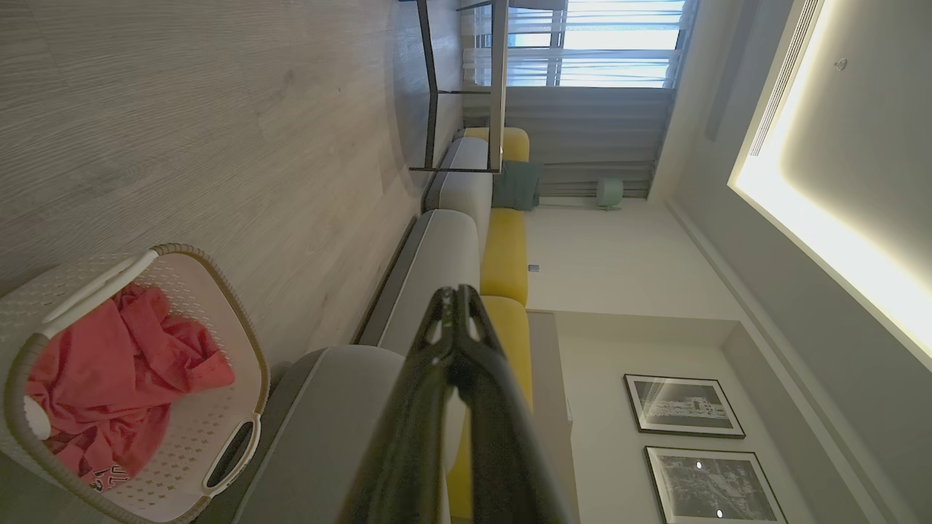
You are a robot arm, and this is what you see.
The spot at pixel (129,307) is 69 millimetres above the floor.
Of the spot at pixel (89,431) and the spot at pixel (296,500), the spot at pixel (296,500) is higher.
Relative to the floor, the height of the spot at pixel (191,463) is 110 millimetres.
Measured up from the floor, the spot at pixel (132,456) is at 53 millimetres.
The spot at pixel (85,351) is 77 millimetres above the floor.
